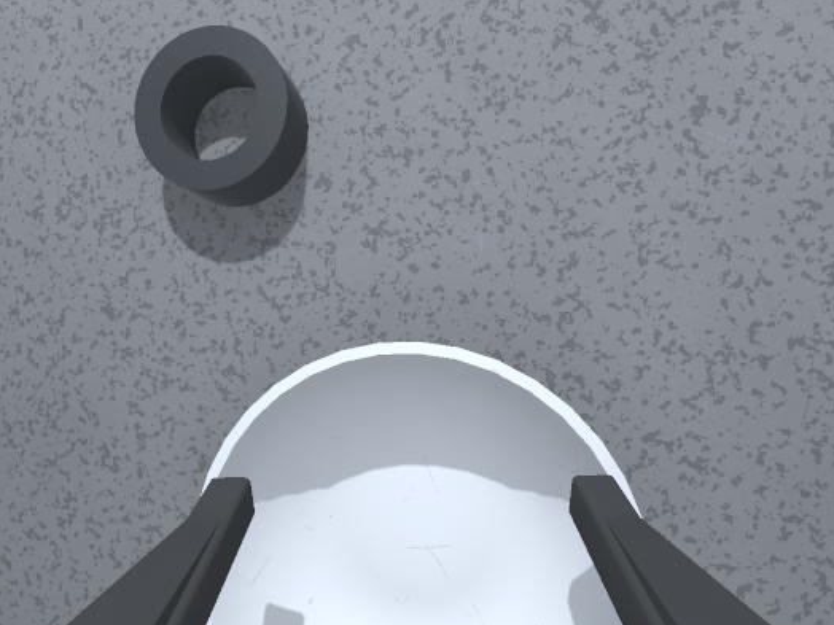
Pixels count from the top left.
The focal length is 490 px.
| the bowl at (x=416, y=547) forward distance from tips along the gripper's axis | 2.9 cm |
| fingertip-to-roll of tape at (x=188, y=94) distance | 14.4 cm |
| lateral correction for pixel (x=245, y=21) | Left |
| sideways alignment to the bowl | 0.3 cm right |
| left-right and up-down from the gripper's centerline to pixel (x=105, y=231) | 10.9 cm left, 4.9 cm up |
| forward distance from fingertips along the gripper's axis to pixel (x=105, y=231) | 8.2 cm |
